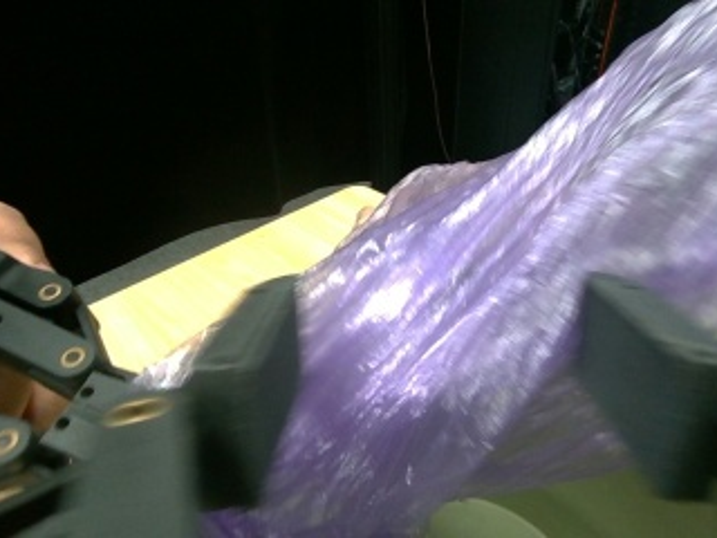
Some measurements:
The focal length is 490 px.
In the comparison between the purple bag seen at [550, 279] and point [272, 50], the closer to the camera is the purple bag seen at [550, 279].
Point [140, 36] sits one hundred eight centimetres from the camera.
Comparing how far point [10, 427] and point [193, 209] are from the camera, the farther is point [193, 209].
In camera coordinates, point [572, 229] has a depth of ten centimetres.
